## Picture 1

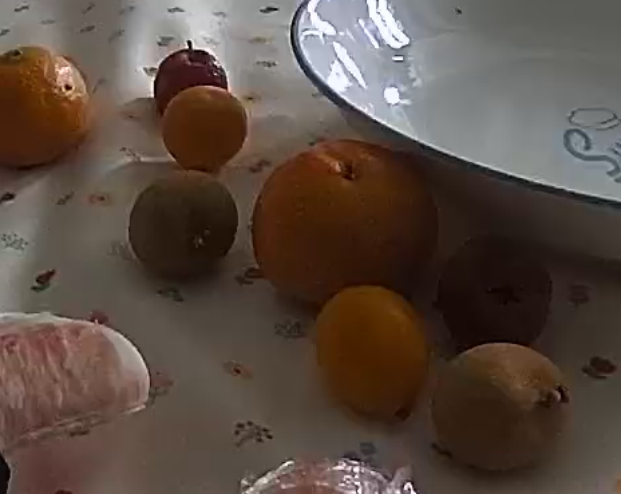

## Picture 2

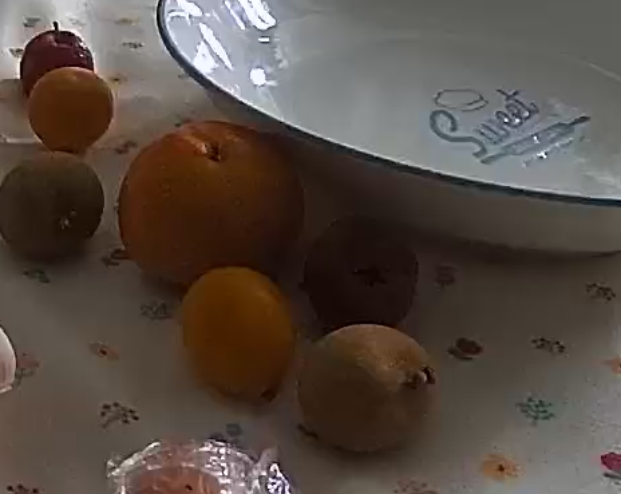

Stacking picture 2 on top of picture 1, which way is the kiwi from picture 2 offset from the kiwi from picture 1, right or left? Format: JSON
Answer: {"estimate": "left"}
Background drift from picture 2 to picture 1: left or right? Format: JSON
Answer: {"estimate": "right"}
